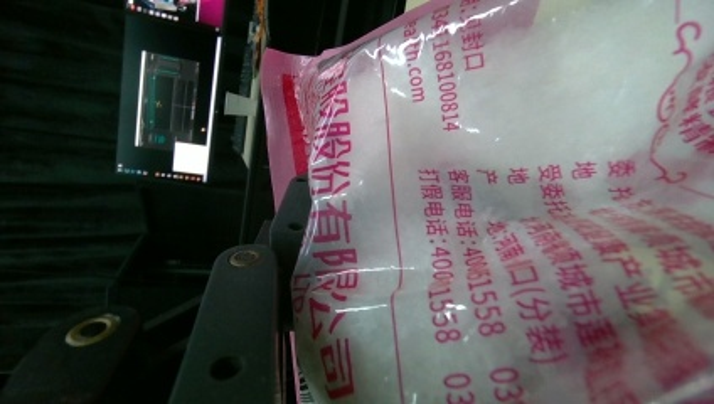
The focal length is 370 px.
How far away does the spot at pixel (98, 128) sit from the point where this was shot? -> 156.8 cm
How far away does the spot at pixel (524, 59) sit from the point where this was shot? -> 9.5 cm
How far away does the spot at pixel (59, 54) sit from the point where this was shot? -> 149.5 cm
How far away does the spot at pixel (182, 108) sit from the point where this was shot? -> 139.5 cm
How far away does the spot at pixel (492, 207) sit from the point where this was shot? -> 9.4 cm
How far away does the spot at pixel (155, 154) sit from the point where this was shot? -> 141.1 cm
